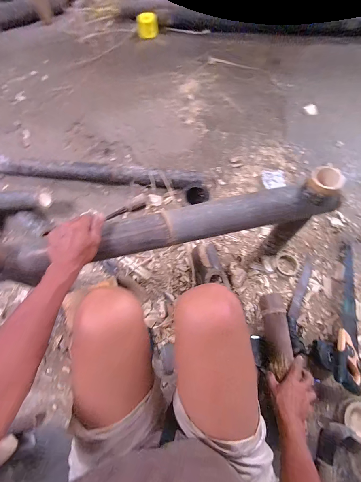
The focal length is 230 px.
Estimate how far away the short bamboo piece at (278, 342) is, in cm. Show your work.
Opposite edges: (268, 293), (282, 379)
True span ~ 25.3 cm
Apparent span = sqrt((282 - 268)**2 + (379 - 293)**2) = 87 px
Distance from the camera = focal length * true span / apparent span = 230 * 25.3 / 87 = 66.9 cm
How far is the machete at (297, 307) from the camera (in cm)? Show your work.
Opposite edges: (306, 259), (299, 354)
True span ~ 30.9 cm
Apparent span = sqrt((306 - 299)**2 + (354 - 259)**2) = 95 px
Distance from the camera = focal length * true span / apparent span = 230 * 30.9 / 95 = 74.8 cm
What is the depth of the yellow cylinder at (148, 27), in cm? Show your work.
Opposite edges: (147, 11), (147, 39)
True span ~ 14.8 cm
Apparent span = 39 - 11 = 28 px
Distance from the camera = focal length * true span / apparent span = 230 * 14.8 / 28 = 121.6 cm
